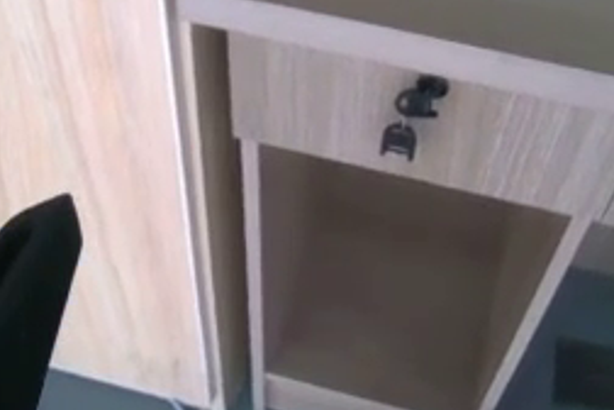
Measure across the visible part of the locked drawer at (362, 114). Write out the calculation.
Physical span ≈ 26.0 cm
Edges: (232, 85), (601, 167)
Span in the image = √((601 - 232)² + (167 - 85)²) = 378 px
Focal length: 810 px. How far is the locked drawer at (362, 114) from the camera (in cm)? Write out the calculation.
Distance from the camera = focal length × physical span / span in the image = 810 × 26.0 / 378 = 55.7 cm
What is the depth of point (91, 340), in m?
0.894
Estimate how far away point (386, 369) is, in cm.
96.0
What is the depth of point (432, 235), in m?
1.077
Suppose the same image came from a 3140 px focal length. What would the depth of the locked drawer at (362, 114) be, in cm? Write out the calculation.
Distance from the camera = focal length × physical span / span in the image = 3140 × 26.0 / 378 = 216.0 cm
